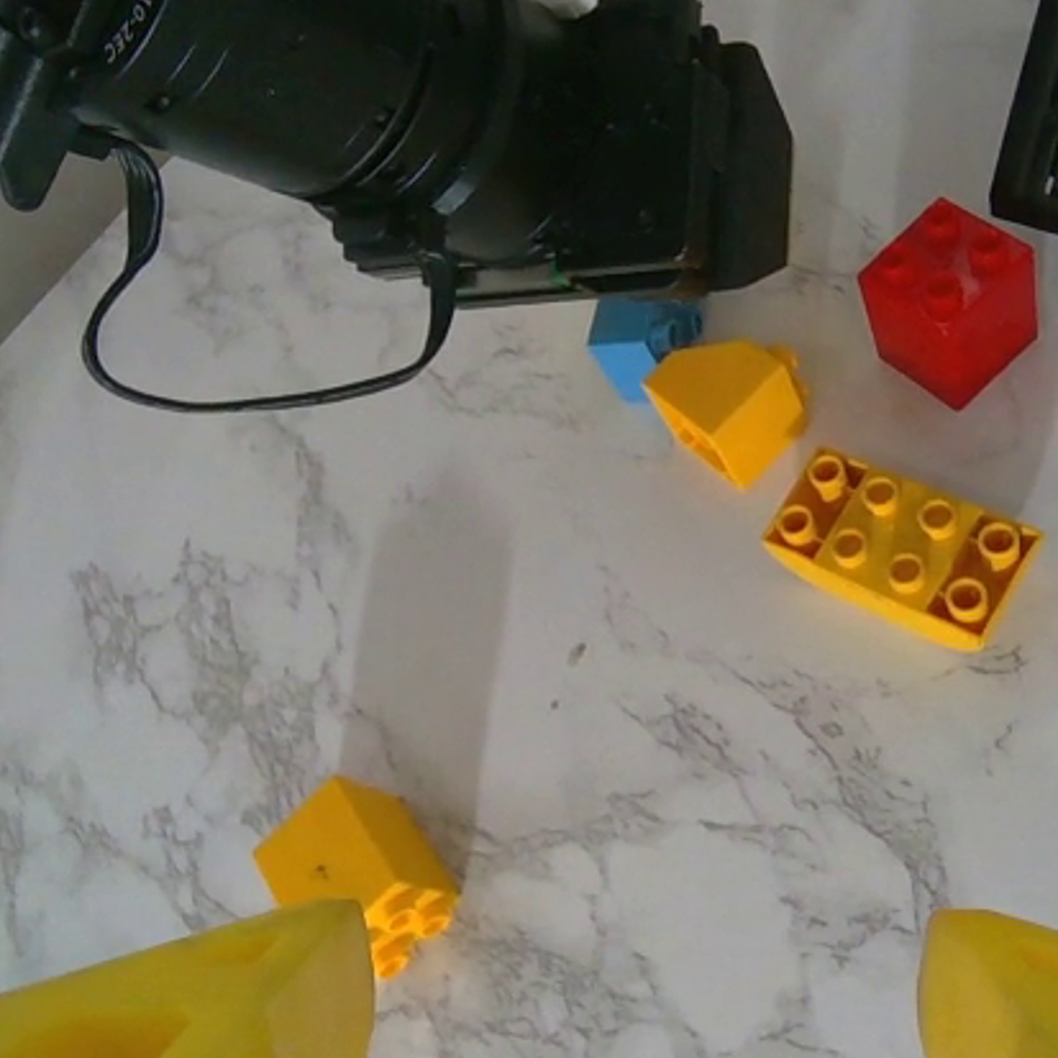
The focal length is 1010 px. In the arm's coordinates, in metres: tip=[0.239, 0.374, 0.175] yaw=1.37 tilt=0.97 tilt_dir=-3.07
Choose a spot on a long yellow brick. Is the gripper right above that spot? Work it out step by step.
Long yellow brick: pixel (903, 544)
Where the gripper would land: (904, 1043)
Gap right in the image ≈ 0.015 m
Gap up in the image ≈ 0.111 m
Image right, in the arm's axes = (cos(yaw), sin(yaw)) = (cos(1.37), sin(1.37)) = (0.199, 0.980)
Image up, in the arm's axes = (-sin(yaw), cos(yaw)) = (-0.980, 0.199)
Move = gap right × image right + gap up × image up = 0.015 × (0.199, 0.980) + 0.111 × (-0.980, 0.199) = (-0.106, 0.037) m
Target = tip + move = (0.239, 0.374) + (-0.106, 0.037) = (0.133, 0.411) m
Length of the move = √((-0.106)² + 0.037²) = 0.112 m
Lined up (within 0.02 m)? 0.112 ≥ 0.02, so no
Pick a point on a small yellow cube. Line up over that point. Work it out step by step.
Small yellow cube: pixel (354, 872)
Where the gripper would land: (904, 1043)
Gap right in the image ≈ -0.128 m
Gap up in the image ≈ 0.039 m
Image right, in the arm's axes = (cos(yaw), sin(yaw)) = (cos(1.37), sin(1.37)) = (0.199, 0.980)
Image up, in the arm's axes = (-sin(yaw), cos(yaw)) = (-0.980, 0.199)
Move = gap right × image right + gap up × image up = -0.128 × (0.199, 0.980) + 0.039 × (-0.980, 0.199) = (-0.064, -0.118) m
Target = tip + move = (0.239, 0.374) + (-0.064, -0.118) = (0.175, 0.256) m
Length of the move = √((-0.064)² + (-0.118)²) = 0.134 m
Lined up before moving (within 0.02 m)? 0.134 ≥ 0.02, so no
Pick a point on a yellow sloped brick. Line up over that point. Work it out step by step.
Yellow sloped brick: pixel (723, 408)
Where the gripper would land: (904, 1043)
Gap right in the image ≈ -0.025 m
Gap up in the image ≈ 0.154 m
Image right, in the arm's axes = (cos(yaw), sin(yaw)) = (cos(1.37), sin(1.37)) = (0.199, 0.980)
Image up, in the arm's axes = (-sin(yaw), cos(yaw)) = (-0.980, 0.199)
Move = gap right × image right + gap up × image up = -0.025 × (0.199, 0.980) + 0.154 × (-0.980, 0.199) = (-0.156, 0.006) m
Target = tip + move = (0.239, 0.374) + (-0.156, 0.006) = (0.083, 0.380) m
Length of the move = √((-0.156)² + 0.006²) = 0.156 m
Lined up before moving (within 0.02 m)? 0.156 ≥ 0.02, so no
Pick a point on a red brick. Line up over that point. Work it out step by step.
Red brick: pixel (949, 295)
Where the gripper would land: (904, 1043)
Gap right in the image ≈ 0.037 m
Gap up in the image ≈ 0.165 m
Image right, in the arm's axes = (cos(yaw), sin(yaw)) = (cos(1.37), sin(1.37)) = (0.199, 0.980)
Image up, in the arm's axes = (-sin(yaw), cos(yaw)) = (-0.980, 0.199)
Move = gap right × image right + gap up × image up = 0.037 × (0.199, 0.980) + 0.165 × (-0.980, 0.199) = (-0.154, 0.069) m
Target = tip + move = (0.239, 0.374) + (-0.154, 0.069) = (0.085, 0.443) m
Length of the move = √((-0.154)² + 0.069²) = 0.169 m
Lined up before moving (within 0.02 m)? 0.169 ≥ 0.02, so no
